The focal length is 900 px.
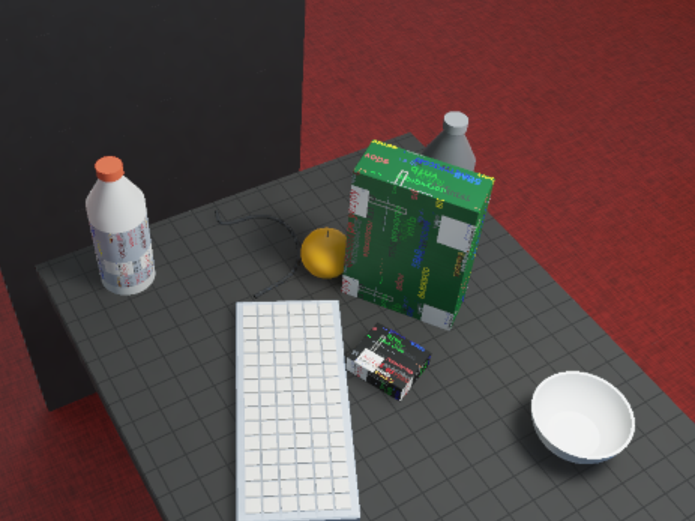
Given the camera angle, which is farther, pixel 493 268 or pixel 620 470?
pixel 493 268

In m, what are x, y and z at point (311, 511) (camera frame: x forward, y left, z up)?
(0.942, 0.038, -0.265)

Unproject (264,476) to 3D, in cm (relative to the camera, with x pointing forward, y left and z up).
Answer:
(96.3, 8.9, -23.3)

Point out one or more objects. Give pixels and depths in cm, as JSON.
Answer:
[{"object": "bottle", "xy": [120, 230], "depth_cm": 105.9}, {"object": "box", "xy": [388, 361], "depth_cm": 106.7}, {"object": "bowl", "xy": [581, 418], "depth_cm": 105.6}]

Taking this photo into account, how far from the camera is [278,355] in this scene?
42.27 inches

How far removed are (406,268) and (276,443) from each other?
0.862 feet

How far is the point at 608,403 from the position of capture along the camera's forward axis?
1.044 meters

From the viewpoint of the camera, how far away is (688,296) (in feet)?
7.552

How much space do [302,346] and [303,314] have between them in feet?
0.170

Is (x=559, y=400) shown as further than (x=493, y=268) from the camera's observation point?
No

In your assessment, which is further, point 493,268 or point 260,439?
point 493,268

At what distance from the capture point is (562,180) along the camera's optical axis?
257.2 centimetres

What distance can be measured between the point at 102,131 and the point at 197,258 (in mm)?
450

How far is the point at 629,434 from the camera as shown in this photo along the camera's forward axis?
3.263 feet

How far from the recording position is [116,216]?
1.045m

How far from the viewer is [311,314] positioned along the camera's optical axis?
3.679 feet

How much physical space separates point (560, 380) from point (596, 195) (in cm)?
159.0

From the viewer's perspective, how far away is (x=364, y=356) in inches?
42.08
